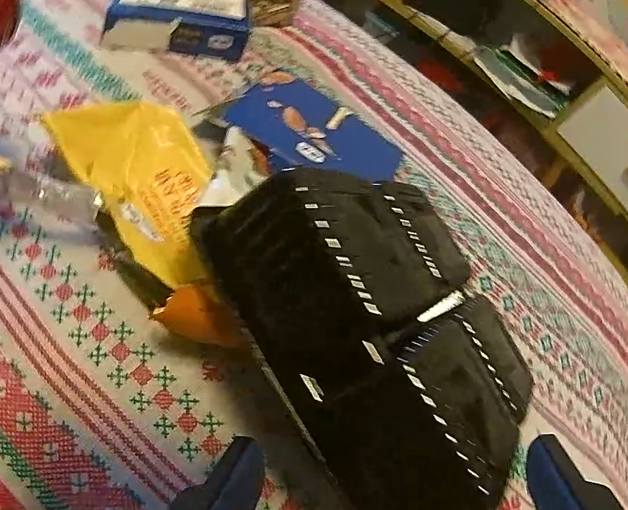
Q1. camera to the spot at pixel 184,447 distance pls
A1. 128mm

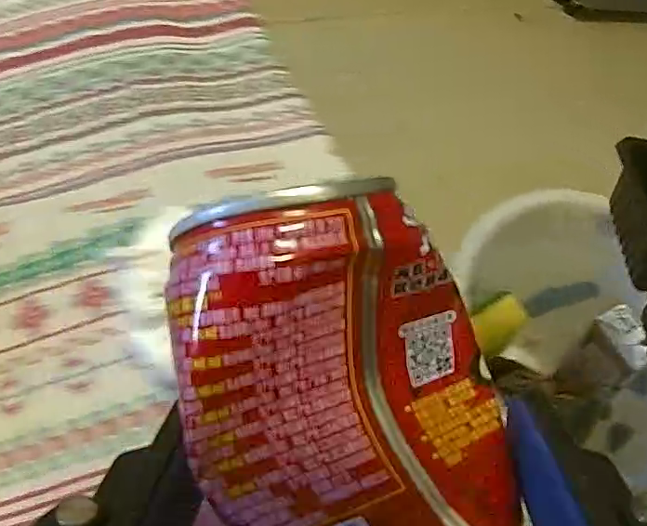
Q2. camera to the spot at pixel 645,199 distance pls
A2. 179mm

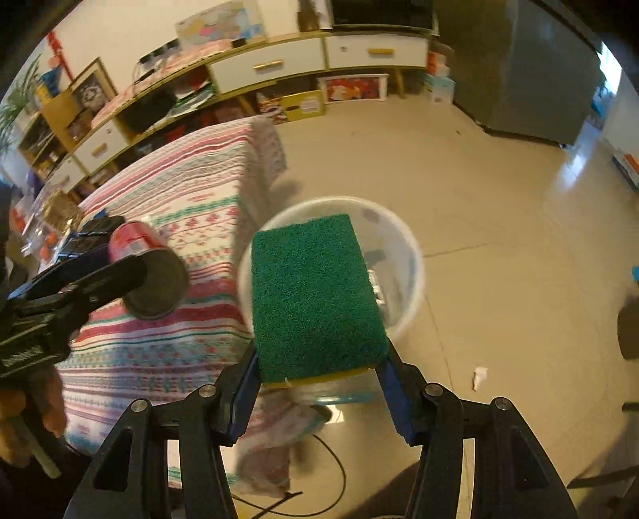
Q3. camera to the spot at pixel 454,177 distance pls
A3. 679mm

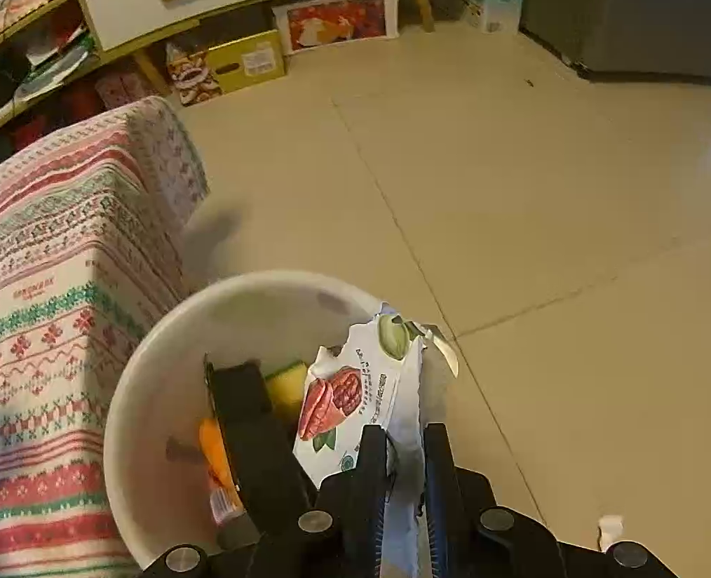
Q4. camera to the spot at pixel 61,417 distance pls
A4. 197mm

